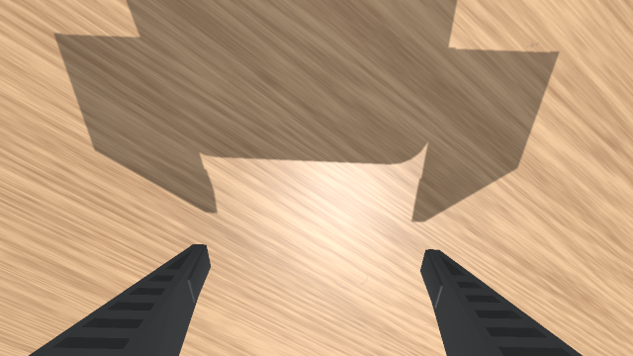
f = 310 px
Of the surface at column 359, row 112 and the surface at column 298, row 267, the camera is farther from the surface at column 298, row 267.
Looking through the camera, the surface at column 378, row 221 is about 11.4 cm away.
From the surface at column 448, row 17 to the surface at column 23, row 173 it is 14.8 cm.
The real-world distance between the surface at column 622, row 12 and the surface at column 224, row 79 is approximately 10.9 cm.
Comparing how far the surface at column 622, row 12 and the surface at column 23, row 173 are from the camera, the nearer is the surface at column 622, row 12.
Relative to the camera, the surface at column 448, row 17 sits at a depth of 8.2 cm.
